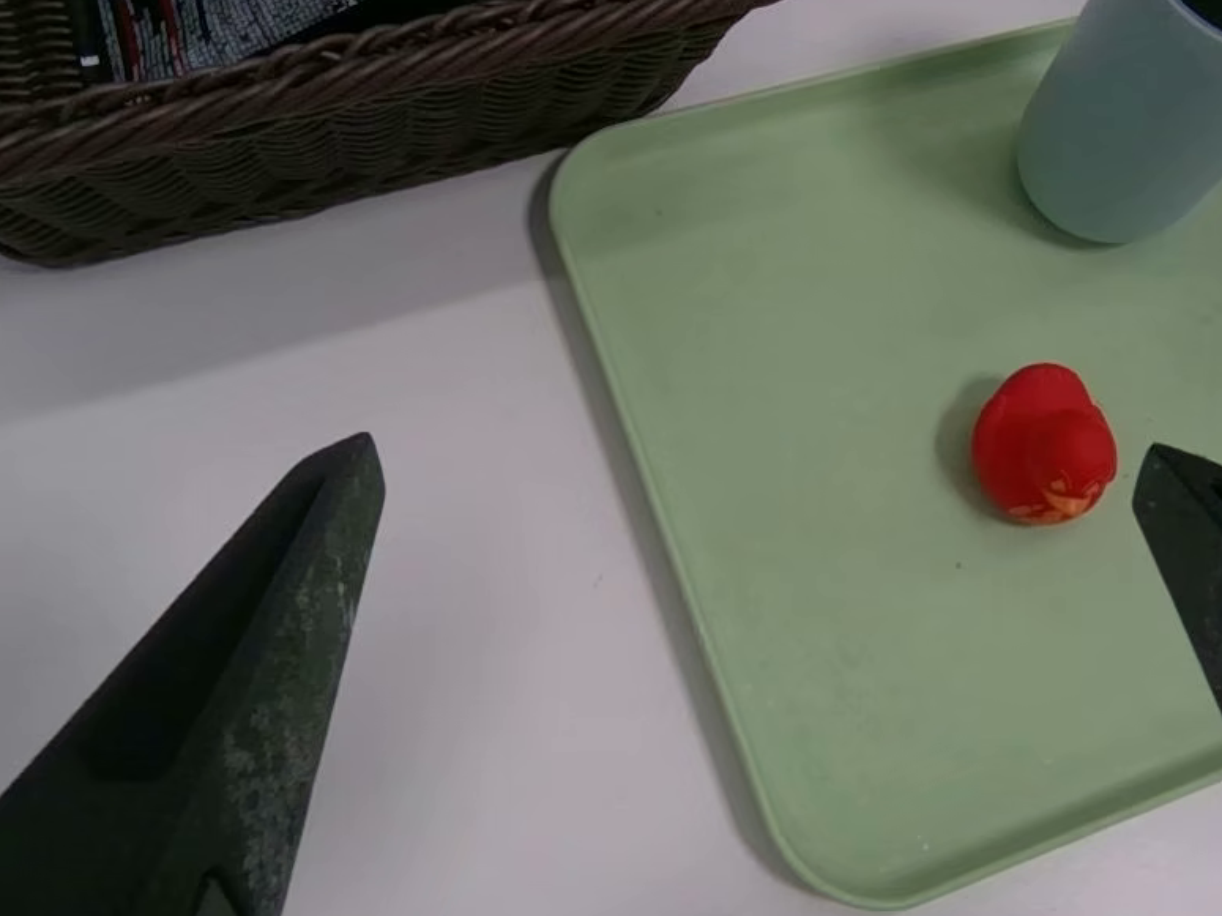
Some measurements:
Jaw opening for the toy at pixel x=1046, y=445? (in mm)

42 mm

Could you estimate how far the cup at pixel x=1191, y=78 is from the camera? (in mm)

280 mm

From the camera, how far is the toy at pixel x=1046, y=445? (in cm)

29.9 cm

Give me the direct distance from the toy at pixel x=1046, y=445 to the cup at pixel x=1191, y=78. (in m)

0.108 m

